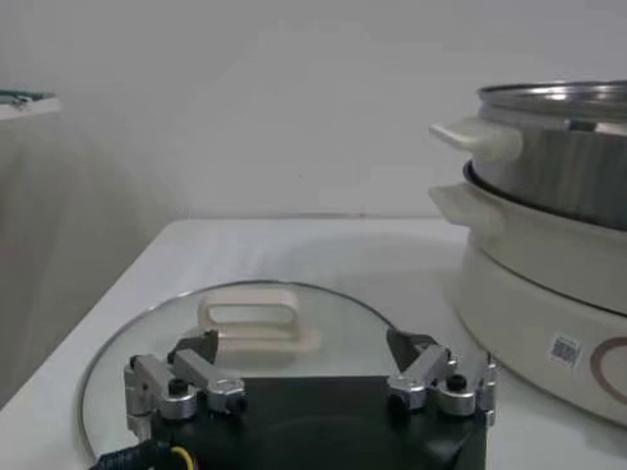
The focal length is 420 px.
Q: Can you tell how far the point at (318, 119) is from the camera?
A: about 662 mm
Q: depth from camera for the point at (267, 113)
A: about 659 mm
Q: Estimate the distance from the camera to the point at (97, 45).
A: about 621 mm
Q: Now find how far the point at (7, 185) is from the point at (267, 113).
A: about 482 mm
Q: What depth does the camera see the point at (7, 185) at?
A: about 698 mm
